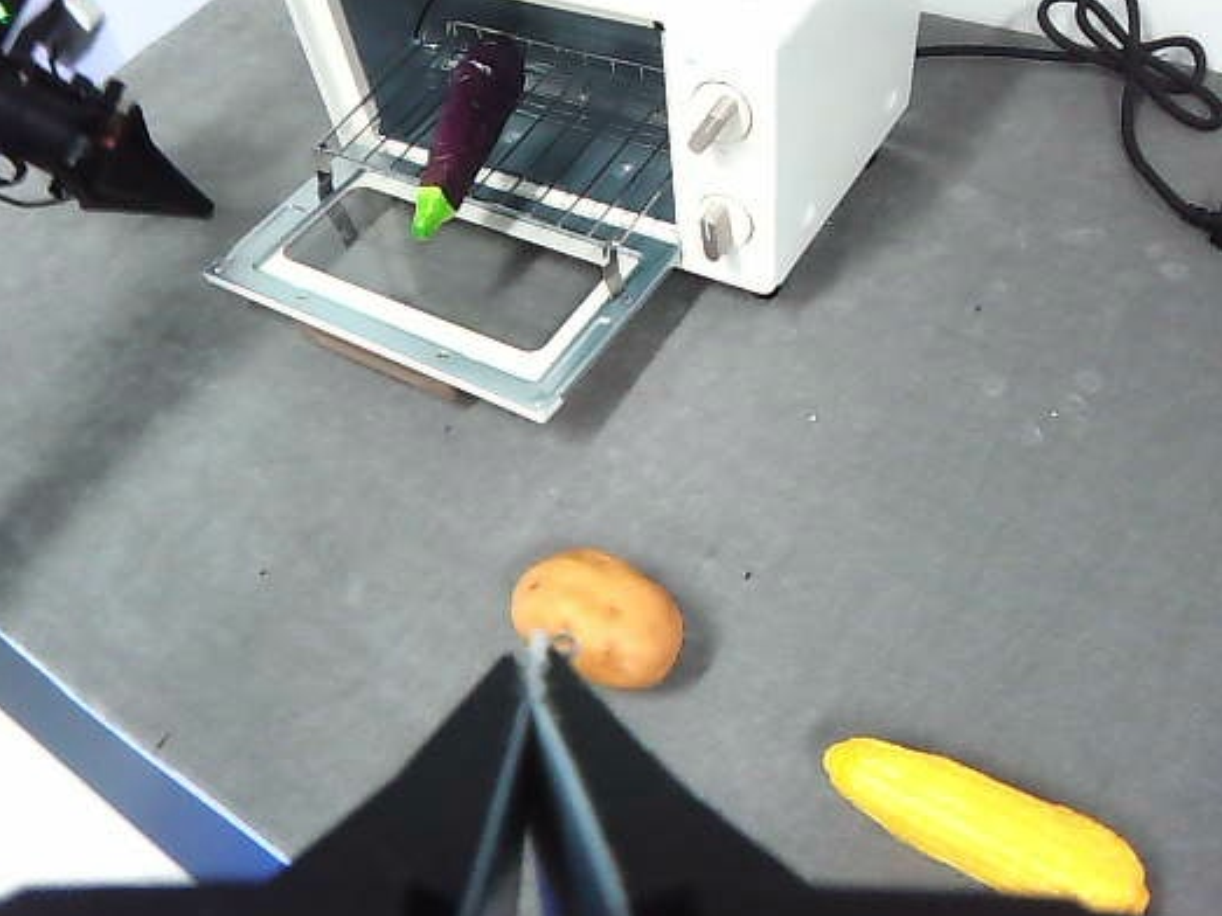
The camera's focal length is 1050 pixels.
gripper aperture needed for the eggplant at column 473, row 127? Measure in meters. 0.037
